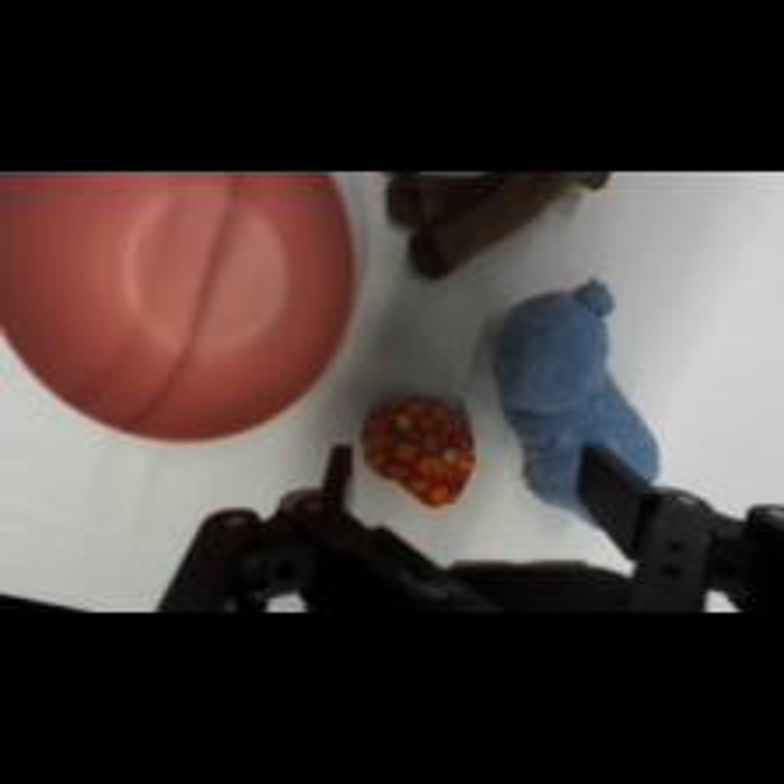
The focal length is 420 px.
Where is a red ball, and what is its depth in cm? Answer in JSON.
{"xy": [418, 449], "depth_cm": 24.2}
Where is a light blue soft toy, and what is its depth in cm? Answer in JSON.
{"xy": [568, 400], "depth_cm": 22.9}
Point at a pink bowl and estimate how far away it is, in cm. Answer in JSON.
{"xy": [166, 299], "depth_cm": 26.0}
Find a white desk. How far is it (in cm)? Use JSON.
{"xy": [736, 299], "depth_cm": 29.6}
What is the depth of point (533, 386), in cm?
21.7
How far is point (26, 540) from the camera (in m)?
0.29
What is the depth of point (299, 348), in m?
0.25
